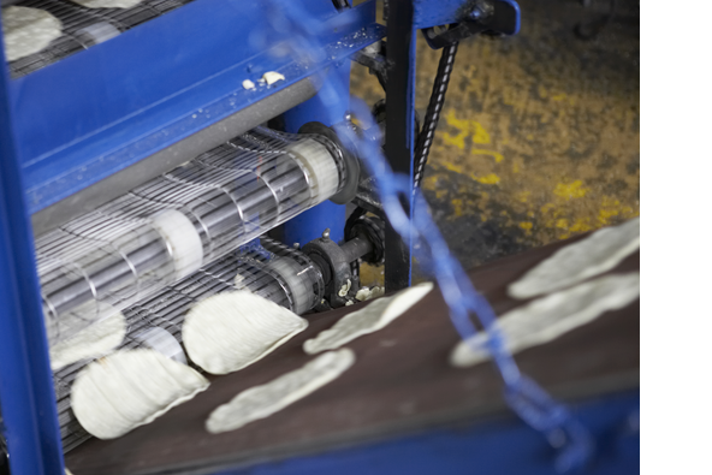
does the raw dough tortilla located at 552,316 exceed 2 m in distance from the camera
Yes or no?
no

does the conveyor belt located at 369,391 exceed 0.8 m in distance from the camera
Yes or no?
yes

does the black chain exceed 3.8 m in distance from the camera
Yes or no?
no

